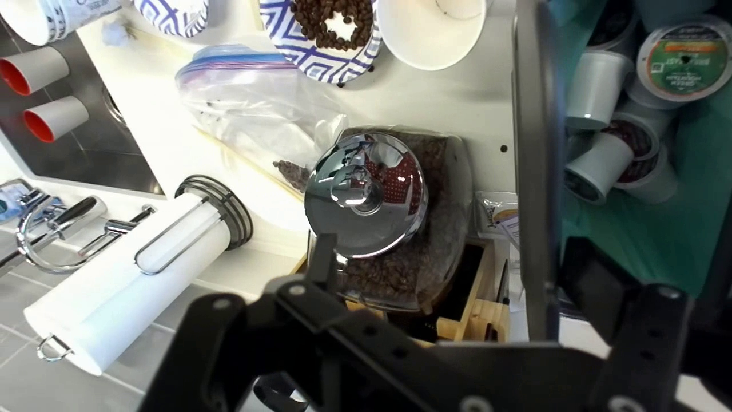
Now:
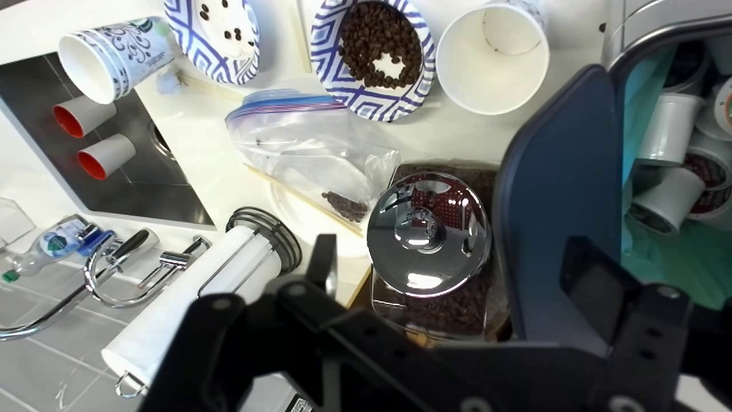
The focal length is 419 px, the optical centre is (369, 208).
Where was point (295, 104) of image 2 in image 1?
[246, 61]
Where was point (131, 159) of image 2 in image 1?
[84, 124]
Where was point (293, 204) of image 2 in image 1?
[242, 172]
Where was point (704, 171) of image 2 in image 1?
[632, 140]
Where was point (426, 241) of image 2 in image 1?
[362, 201]
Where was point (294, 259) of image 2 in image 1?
[244, 232]
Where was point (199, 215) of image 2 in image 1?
[154, 186]
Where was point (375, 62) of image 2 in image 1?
[327, 21]
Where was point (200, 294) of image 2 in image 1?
[137, 258]
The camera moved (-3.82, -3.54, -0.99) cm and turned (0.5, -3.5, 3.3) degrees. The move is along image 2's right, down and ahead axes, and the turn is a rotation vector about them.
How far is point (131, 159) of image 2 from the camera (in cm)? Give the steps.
In image 1: (84, 124)
Lens distortion: small
Without the rotation = (84, 124) rotated by (-0.5, 3.5, -3.3) degrees = (116, 146)
Disparity in x = 116 - 131 = -15 px
Pixels from centre = 116 - 369 = -253 px
Depth = (focal length * move right - pixels from centre * move ahead) / disparity = (419 * (-3.82) - (-253) * (-0.99)) / (-15) = (-1600.58 - 250.47) / (-15) = -1851.05 / (-15) = 123.4 cm
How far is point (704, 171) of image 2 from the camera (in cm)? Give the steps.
In image 1: (632, 140)
Lens distortion: small
Without the rotation = (632, 140) rotated by (-0.5, 3.5, -3.3) degrees = (664, 125)
Disparity in y = 125 - 171 = -46 px
Pixels from centre = 125 - 208 = -83 px
Depth = (focal length * move down - pixels from centre * move ahead) / disparity = (419 * (-3.54) - (-83) * (-0.99)) / (-46) = (-1483.26 - 82.17) / (-46) = -1565.43 / (-46) = 34.0 cm
